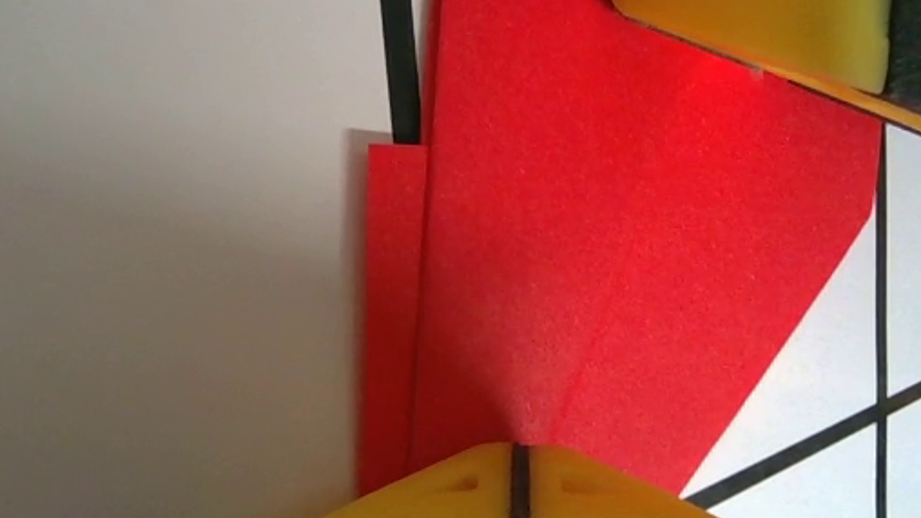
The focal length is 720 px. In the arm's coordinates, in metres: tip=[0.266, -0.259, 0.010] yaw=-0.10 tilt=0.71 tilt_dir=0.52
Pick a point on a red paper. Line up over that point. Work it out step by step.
Red paper: pixel (648, 207)
Where the gripper would land: (506, 473)
Error right in the image: about 0.025 m
Error up in the image: about 0.036 m
Image right, in the arm's axes = (cos(yaw), sin(yaw)) = (cos(-0.10), sin(-0.10)) = (0.995, -0.100)
Image up, in the arm's axes = (-sin(yaw), cos(yaw)) = (0.100, 0.995)
Move = error right * image right + error up * image up = 0.025 * (0.995, -0.100) + 0.036 * (0.100, 0.995) = (0.028, 0.033) m
Goal = tip + move = (0.266, -0.259) + (0.028, 0.033) = (0.294, -0.226) m
Distance to move = sqrt(0.028^2 + 0.033^2) = 0.043 m
Lined up before moving (within 0.02 m)? 0.043 >= 0.02, so no
